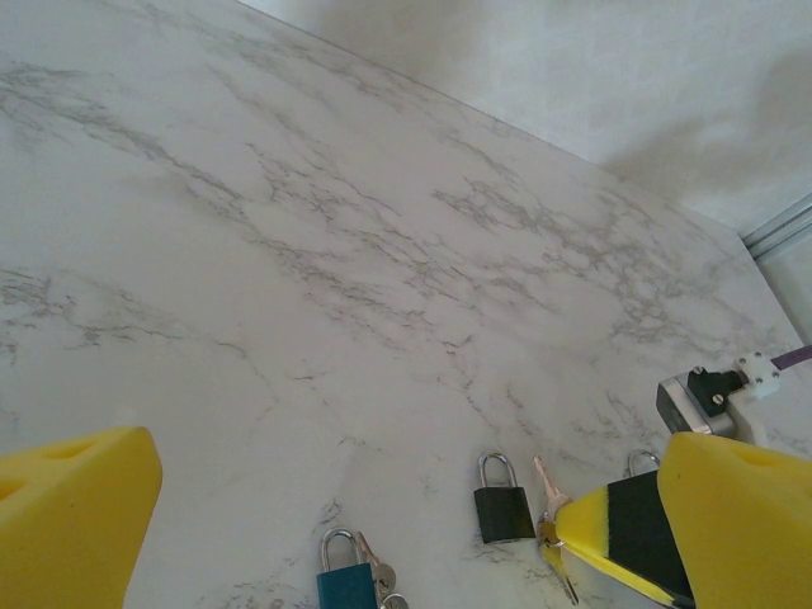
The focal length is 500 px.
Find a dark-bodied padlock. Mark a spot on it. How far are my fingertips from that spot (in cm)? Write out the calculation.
Where the fingertips would meet: at (409, 457), depth ≈ 9.5 cm
Dark-bodied padlock: at (503, 510), depth ≈ 27.1 cm
Forward = object depth − fingertip depth = 27.1 − 9.5 = 17.6 cm
Right of the fingertips ≈ 5.3 cm
Down from the fingertips ≈ 8.4 cm
Straight-line distance = √(forward² + right² + down²) = √(17.6² + 5.3² + 8.4²) = 20.2 cm
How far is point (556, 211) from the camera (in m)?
0.512
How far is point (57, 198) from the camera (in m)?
0.260
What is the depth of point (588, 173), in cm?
60.2
